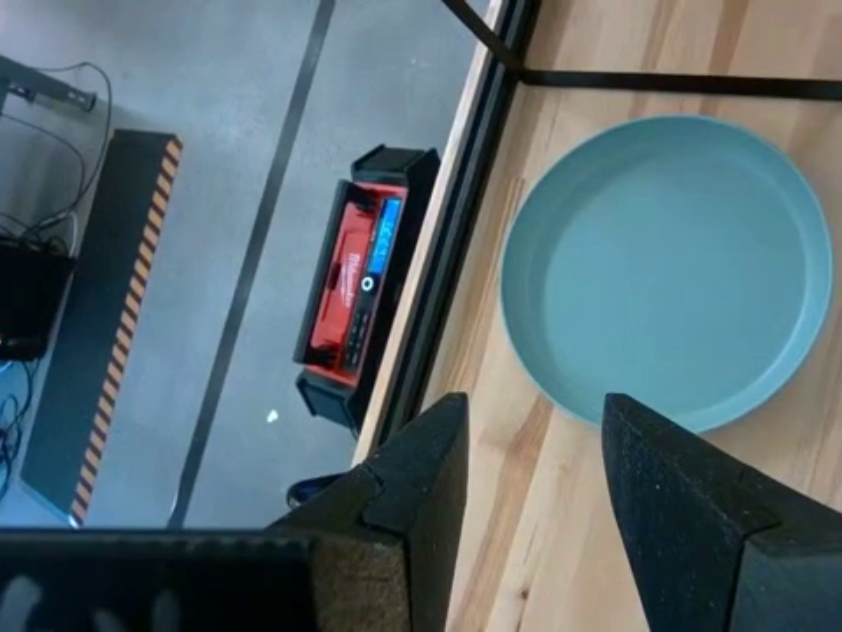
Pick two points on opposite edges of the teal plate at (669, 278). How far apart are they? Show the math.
Real size ≈ 18.5 cm
Edges: (503, 257), (830, 285)
Size in the image = √((830 − 503)² + (285 − 257)²) = 328 px
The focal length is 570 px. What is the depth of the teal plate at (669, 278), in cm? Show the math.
Distance from the camera = focal length × real size / size in the image = 570 × 18.5 / 328 = 32.1 cm
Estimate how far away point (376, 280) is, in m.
1.029
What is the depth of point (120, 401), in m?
2.079
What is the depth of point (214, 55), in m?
2.089
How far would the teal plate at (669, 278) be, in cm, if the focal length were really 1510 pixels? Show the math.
Distance from the camera = focal length × real size / size in the image = 1510 × 18.5 / 328 = 85.2 cm
